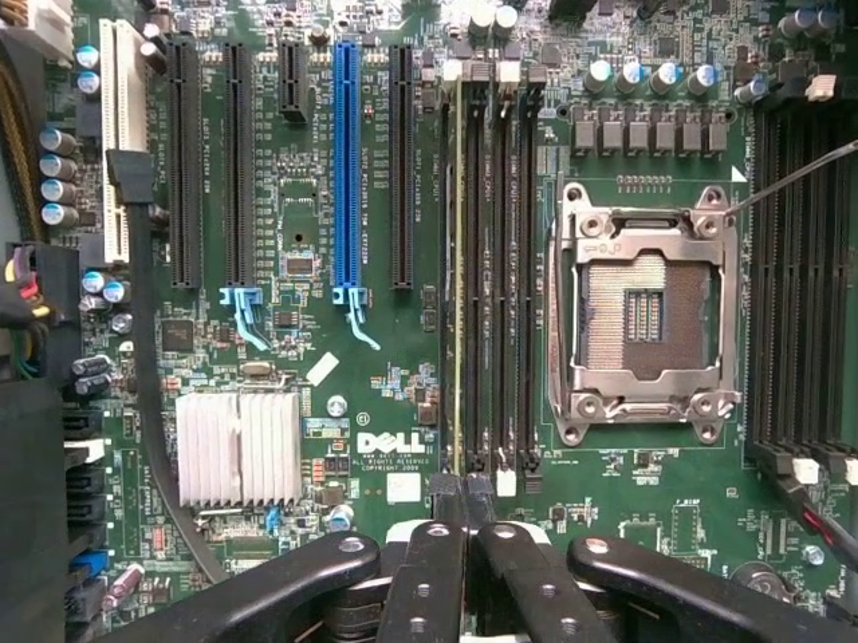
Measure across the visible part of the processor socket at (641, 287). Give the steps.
Physical span ≈ 8.3 cm
Endpoints: (641, 210), (643, 423)
Span in the image = √((643 - 641)² + (423 - 210)²) = 213 px
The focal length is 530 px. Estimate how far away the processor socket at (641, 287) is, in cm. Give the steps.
Distance from the camera = focal length × physical span / span in the image = 530 × 8.3 / 213 = 20.7 cm
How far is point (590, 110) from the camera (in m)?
0.205
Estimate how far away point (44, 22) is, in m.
0.182
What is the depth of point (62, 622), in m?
0.182
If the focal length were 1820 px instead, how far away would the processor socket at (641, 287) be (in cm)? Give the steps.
Distance from the camera = focal length × physical span / span in the image = 1820 × 8.3 / 213 = 70.9 cm
